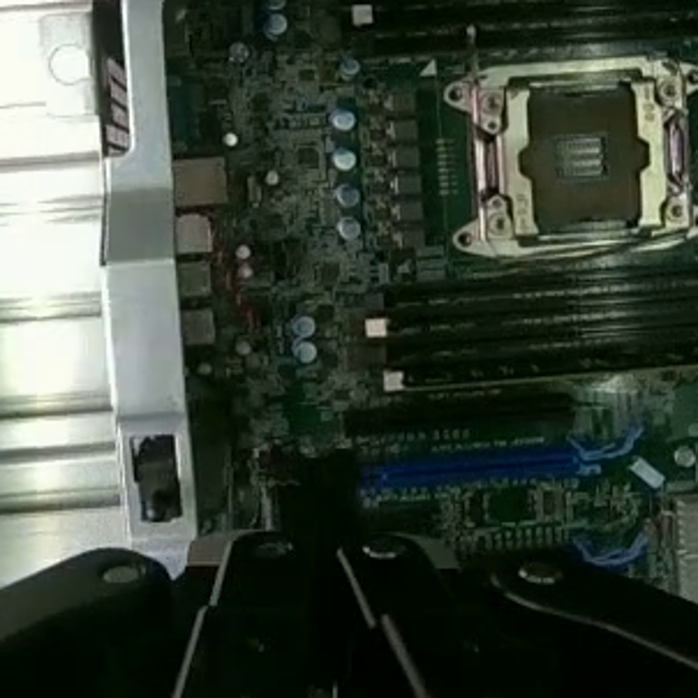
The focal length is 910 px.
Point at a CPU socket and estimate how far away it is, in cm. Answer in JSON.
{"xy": [578, 139], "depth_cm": 34.8}
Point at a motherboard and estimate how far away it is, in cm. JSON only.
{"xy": [560, 209], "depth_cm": 34.9}
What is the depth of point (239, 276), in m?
0.345
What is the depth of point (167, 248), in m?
0.203
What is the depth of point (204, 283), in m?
0.335
